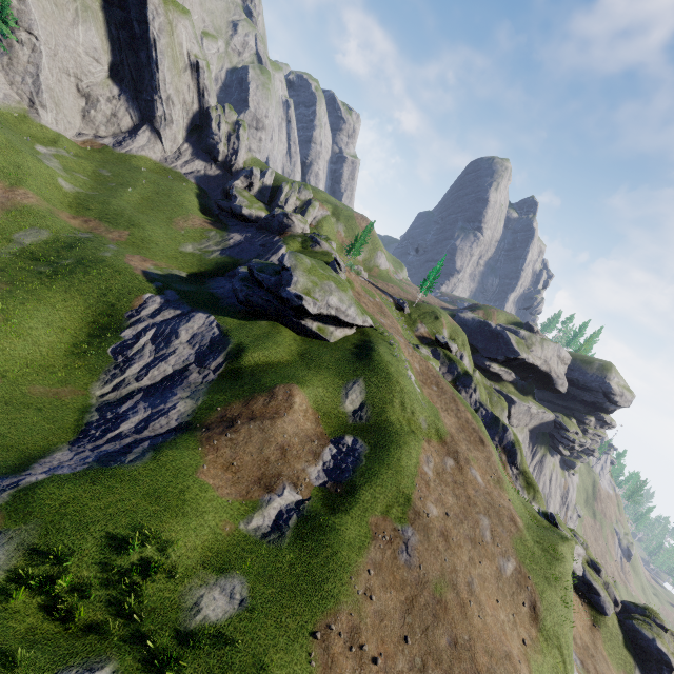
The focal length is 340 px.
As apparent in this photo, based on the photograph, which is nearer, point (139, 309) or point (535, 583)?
point (535, 583)

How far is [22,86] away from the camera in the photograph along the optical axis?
50.3 metres

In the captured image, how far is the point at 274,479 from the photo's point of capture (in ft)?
70.9

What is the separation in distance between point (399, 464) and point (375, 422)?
4757mm

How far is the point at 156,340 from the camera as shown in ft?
103

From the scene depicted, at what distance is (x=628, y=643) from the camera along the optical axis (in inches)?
1323

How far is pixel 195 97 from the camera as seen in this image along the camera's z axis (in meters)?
66.4

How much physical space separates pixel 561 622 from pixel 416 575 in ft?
37.4

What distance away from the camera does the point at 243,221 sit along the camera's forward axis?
201ft

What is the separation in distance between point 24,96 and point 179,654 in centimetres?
7376

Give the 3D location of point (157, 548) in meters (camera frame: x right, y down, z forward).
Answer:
(-8.00, 9.41, 15.02)

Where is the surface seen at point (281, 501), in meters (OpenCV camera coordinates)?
(-3.32, 9.91, 20.27)

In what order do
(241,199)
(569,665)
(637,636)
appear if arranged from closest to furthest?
(569,665), (637,636), (241,199)

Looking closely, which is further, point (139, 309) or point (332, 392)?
point (139, 309)

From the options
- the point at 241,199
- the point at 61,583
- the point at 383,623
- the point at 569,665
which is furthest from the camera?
the point at 241,199

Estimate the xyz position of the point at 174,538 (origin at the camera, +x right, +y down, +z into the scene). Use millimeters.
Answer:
(-7563, 9374, 15664)

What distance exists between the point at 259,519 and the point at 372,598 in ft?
22.9

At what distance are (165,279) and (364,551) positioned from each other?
3509 cm

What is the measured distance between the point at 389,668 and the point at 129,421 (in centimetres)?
2086

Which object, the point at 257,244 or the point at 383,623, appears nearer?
the point at 383,623

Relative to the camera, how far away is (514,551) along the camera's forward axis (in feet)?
77.9

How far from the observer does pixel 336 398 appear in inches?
1179

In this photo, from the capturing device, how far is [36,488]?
1545 cm
